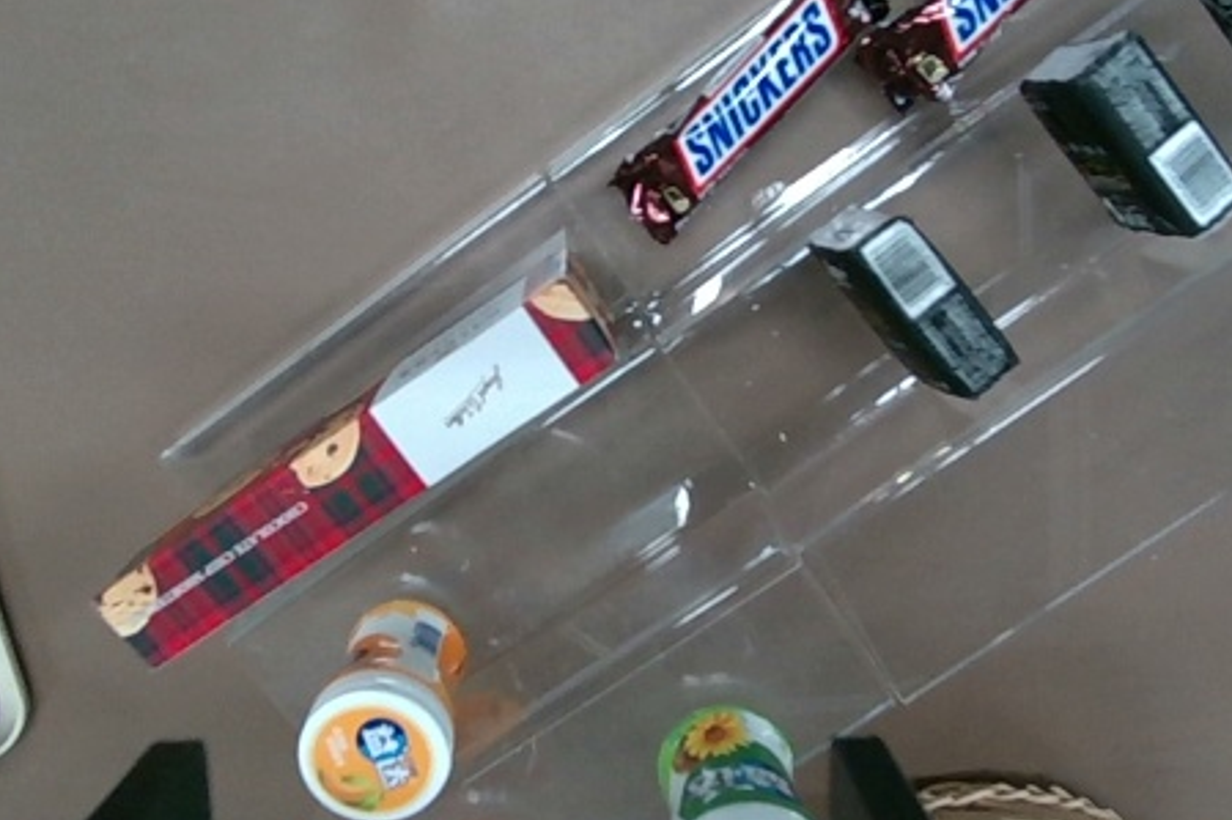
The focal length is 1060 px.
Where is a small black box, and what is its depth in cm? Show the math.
Position in the image: (1107, 97)
Opposite edges: (1067, 47), (1201, 231)
Size in pixels = sqrt((1201 - 1067)^2 + (231 - 47)^2) = 228 px
Physical size ≈ 8.1 cm
Distance from the camera = focal length * physical size / size in pixels = 1060 * 8.1 / 228 = 37.7 cm
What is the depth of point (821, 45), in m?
0.44
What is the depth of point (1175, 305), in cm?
36.9
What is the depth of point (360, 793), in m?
0.39
